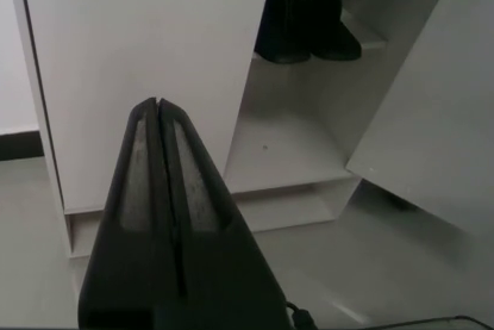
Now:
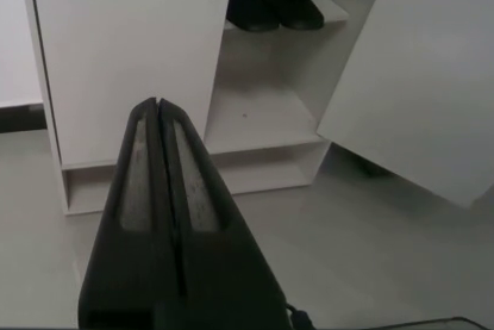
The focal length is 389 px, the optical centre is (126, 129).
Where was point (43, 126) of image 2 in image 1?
[43, 154]
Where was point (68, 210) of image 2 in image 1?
[72, 253]
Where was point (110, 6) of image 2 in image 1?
[119, 44]
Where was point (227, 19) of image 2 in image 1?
[251, 48]
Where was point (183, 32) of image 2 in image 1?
[204, 70]
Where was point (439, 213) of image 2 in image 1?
[483, 256]
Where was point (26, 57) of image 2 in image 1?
[24, 83]
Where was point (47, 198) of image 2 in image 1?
[47, 238]
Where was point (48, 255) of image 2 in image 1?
[48, 306]
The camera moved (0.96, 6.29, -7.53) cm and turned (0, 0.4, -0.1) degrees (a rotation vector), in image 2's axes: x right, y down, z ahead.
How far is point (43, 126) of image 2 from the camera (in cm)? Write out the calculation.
Same point in image 1: (43, 154)
Lens distortion: small
With the camera's turn undone = (43, 154) rotated by (0, -0.4, 0.1) degrees = (40, 154)
Parallax in y = 154 - 126 = 28 px
Pixels from centre = 154 - 129 = 25 px
Depth = (focal length * move down - pixels from centre * move ahead) / parallax = (389 * 6.29 - 25 * (-7.53)) / 28 = (2446.81 - (-188.25)) / 28 = 2635.06 / 28 = 94.1 cm
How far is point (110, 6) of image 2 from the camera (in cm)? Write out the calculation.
Same point in image 1: (119, 44)
Lens distortion: small
With the camera's turn undone = (119, 44) rotated by (0, -0.4, 0.1) degrees = (116, 44)
Parallax in y = 44 - 6 = 38 px
Pixels from centre = 44 - 129 = -85 px
Depth = (focal length * move down - pixels from centre * move ahead) / parallax = (389 * 6.29 - (-85) * (-7.53)) / 38 = (2446.81 - 640.05) / 38 = 1806.76 / 38 = 47.5 cm
